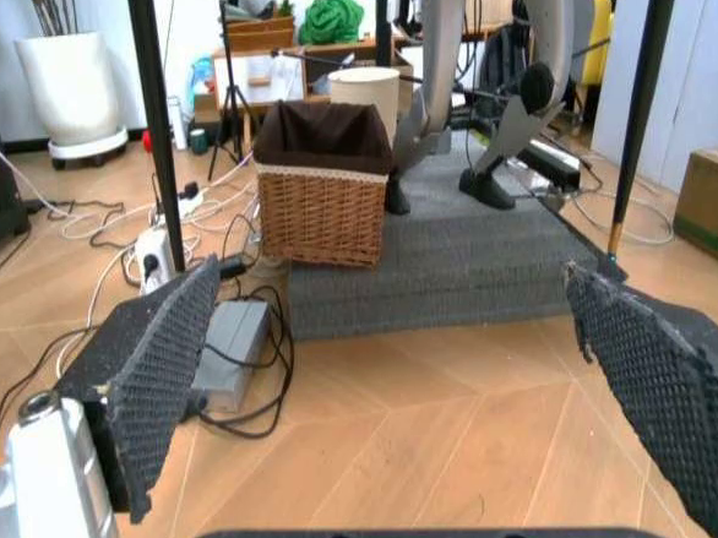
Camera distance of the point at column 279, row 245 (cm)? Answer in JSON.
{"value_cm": 95.2}
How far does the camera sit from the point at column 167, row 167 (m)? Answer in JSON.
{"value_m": 0.900}
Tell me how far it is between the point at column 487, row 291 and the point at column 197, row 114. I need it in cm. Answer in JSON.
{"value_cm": 184.8}
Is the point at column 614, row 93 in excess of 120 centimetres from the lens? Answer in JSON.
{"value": true}
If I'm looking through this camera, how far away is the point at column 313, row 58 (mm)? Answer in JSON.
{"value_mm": 1990}
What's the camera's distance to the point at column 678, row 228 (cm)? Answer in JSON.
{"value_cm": 128.2}
